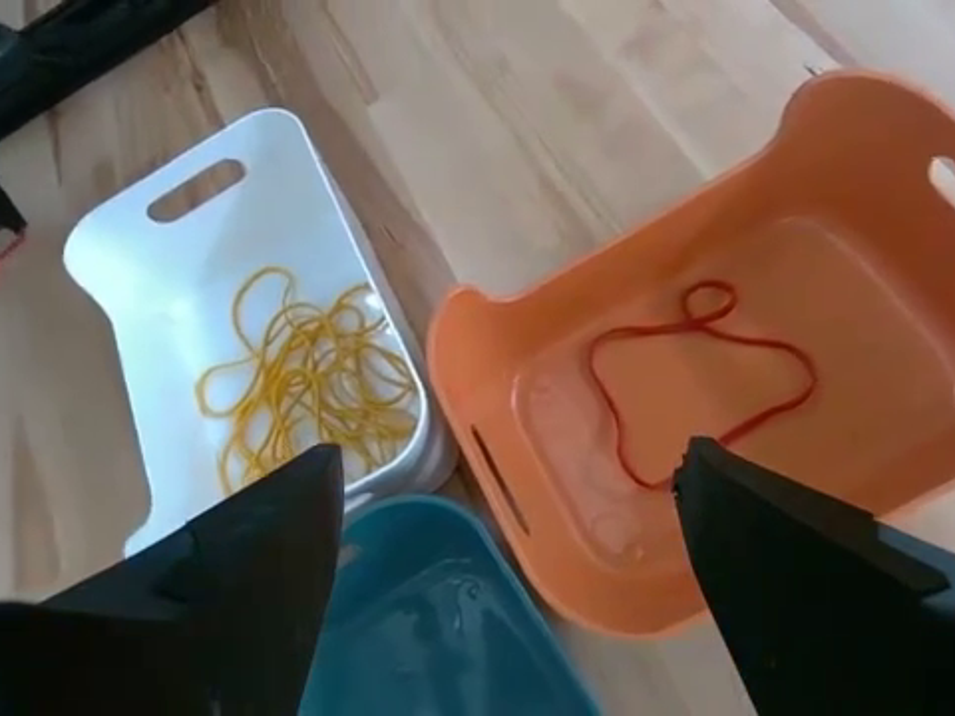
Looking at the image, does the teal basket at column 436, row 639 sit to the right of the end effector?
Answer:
No.
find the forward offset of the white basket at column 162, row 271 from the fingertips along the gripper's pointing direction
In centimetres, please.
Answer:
Approximately 26.2 centimetres.
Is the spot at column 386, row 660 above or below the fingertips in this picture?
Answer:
Below.
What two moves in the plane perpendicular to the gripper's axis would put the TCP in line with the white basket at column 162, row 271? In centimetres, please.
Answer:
17.9 centimetres left, then 2.6 centimetres down.
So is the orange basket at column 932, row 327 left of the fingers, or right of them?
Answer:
Right.
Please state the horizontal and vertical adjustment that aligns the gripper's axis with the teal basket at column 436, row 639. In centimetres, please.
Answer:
2.0 centimetres left, then 16.1 centimetres down.
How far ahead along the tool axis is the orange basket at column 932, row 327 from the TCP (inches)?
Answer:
Approximately 6.4 inches.
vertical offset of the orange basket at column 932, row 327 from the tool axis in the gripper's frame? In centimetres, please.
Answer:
2.7 centimetres down.
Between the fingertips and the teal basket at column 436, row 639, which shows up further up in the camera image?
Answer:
The fingertips.
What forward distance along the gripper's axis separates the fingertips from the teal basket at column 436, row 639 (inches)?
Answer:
Approximately 5.0 inches.
